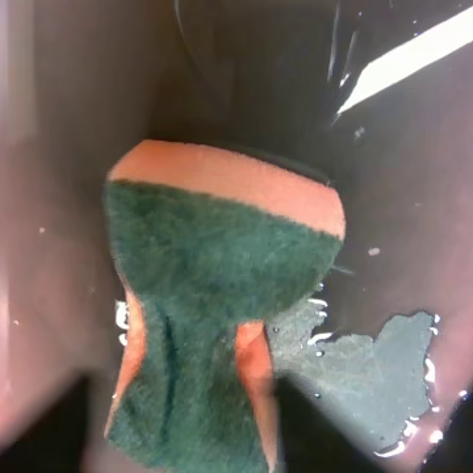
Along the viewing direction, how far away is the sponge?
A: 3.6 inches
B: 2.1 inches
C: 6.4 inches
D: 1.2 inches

A

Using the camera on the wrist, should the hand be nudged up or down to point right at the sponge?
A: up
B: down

A

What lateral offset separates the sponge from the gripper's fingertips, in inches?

0.4 inches to the right.

